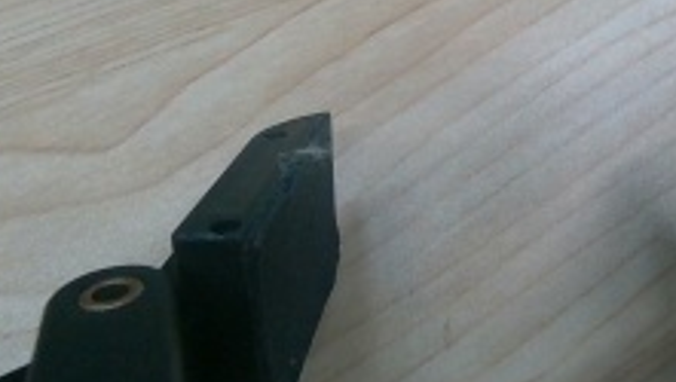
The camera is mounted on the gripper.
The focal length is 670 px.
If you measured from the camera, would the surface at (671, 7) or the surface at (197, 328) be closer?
The surface at (197, 328)

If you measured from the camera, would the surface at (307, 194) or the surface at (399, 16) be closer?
The surface at (307, 194)

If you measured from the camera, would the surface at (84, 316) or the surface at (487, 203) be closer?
The surface at (84, 316)

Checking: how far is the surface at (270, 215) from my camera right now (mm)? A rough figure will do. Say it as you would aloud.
Seventy-two millimetres

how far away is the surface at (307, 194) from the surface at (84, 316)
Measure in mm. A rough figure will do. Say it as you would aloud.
Twenty-seven millimetres

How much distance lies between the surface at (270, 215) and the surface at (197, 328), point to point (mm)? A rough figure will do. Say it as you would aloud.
Thirteen millimetres

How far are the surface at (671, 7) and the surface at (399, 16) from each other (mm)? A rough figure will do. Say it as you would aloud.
Fifty-four millimetres

